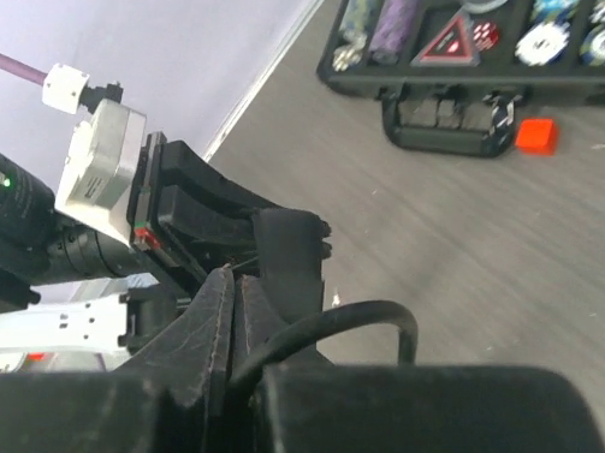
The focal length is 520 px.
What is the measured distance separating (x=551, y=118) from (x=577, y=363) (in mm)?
220

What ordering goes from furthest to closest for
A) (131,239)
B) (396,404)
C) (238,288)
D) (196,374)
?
(131,239)
(238,288)
(196,374)
(396,404)

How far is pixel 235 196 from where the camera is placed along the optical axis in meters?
0.322

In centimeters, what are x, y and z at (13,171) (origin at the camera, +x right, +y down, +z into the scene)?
(-16.7, -3.2, 28.4)

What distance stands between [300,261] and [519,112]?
31.5 centimetres

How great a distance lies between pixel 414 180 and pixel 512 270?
0.139m

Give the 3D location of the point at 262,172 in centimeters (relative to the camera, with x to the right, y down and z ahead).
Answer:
(-5.6, -7.4, 70.6)

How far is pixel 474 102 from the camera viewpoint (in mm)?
545

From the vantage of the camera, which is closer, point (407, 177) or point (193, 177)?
point (193, 177)

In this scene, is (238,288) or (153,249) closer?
(238,288)

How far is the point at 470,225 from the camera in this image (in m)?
0.522

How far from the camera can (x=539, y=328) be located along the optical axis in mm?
463

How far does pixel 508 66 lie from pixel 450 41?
0.237 feet

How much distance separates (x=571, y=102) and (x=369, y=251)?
23.4 centimetres

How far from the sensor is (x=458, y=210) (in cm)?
53.4

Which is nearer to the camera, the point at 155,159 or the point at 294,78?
the point at 155,159

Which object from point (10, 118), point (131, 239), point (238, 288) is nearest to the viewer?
point (238, 288)

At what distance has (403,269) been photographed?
1.806 feet

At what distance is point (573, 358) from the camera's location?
44.4cm

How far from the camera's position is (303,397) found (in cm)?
3.4

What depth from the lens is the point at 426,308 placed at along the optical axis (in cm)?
52.4

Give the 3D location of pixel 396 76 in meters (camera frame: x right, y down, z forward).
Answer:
(0.096, -0.157, 0.556)

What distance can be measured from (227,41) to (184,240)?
0.562m
